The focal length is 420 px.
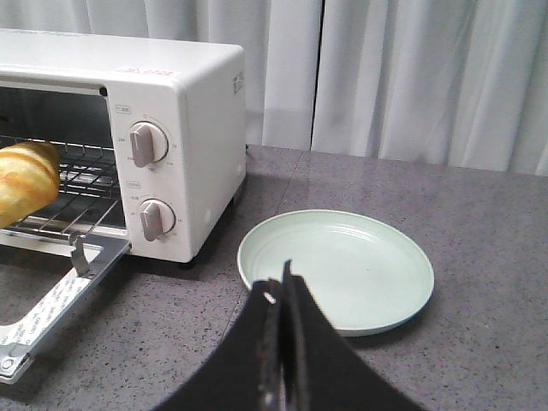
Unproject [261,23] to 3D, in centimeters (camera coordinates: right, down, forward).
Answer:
(-1.6, -28.7, 70.7)

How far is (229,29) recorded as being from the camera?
0.717m

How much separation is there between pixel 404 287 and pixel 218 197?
21.7cm

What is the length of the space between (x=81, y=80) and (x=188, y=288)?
0.702 ft

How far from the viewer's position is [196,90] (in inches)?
14.50

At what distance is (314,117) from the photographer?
0.736m

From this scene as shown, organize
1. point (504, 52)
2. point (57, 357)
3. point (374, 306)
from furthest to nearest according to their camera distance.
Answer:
point (504, 52) > point (374, 306) > point (57, 357)

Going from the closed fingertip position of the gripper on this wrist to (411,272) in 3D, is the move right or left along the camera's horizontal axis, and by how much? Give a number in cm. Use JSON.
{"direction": "right", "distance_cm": 14.0}

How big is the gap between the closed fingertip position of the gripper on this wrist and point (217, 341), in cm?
27.0

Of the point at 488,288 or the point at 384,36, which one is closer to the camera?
the point at 488,288

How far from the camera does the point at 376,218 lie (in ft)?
1.834

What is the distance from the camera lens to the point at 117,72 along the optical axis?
35.3cm

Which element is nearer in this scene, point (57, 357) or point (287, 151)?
point (57, 357)

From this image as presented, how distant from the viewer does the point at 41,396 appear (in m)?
0.313

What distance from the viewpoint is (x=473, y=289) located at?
43.8 cm

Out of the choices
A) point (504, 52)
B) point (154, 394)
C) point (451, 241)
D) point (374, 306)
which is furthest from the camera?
point (504, 52)

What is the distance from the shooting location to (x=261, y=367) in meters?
0.072

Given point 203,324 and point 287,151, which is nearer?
point 203,324

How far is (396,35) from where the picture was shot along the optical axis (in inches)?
25.90

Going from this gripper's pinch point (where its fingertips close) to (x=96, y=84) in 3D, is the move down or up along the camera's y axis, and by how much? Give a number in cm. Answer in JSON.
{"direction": "up", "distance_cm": 12.3}

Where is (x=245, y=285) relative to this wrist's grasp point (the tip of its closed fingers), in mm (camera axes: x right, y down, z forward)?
(-29, 60, 314)

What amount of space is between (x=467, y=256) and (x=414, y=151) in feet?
0.907

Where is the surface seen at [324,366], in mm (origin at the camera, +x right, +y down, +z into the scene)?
(9, 29, 72)

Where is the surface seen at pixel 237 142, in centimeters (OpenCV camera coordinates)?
(-4.2, -6.6, 52.1)

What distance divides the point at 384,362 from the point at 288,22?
1.753ft

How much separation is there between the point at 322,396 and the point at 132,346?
334mm

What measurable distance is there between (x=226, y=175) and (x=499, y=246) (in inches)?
13.31
